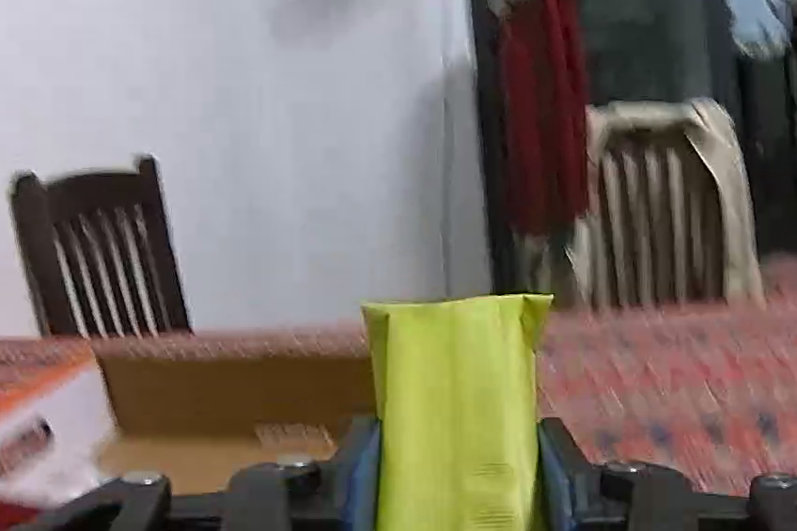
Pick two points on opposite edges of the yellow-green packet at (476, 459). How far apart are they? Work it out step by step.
True span ≈ 2.7 cm
Opposite edges: (380, 461), (539, 458)
Span in pixels = √((539 − 380)² + (461 − 458)²) = 159 px
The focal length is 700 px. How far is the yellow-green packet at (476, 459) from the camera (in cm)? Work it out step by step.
Distance from the camera = focal length × true span / span in pixels = 700 × 2.7 / 159 = 11.9 cm
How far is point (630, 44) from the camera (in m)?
1.971
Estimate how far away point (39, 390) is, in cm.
41.0
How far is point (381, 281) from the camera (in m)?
2.026
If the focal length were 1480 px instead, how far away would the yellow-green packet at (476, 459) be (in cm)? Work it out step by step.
Distance from the camera = focal length × true span / span in pixels = 1480 × 2.7 / 159 = 25.1 cm
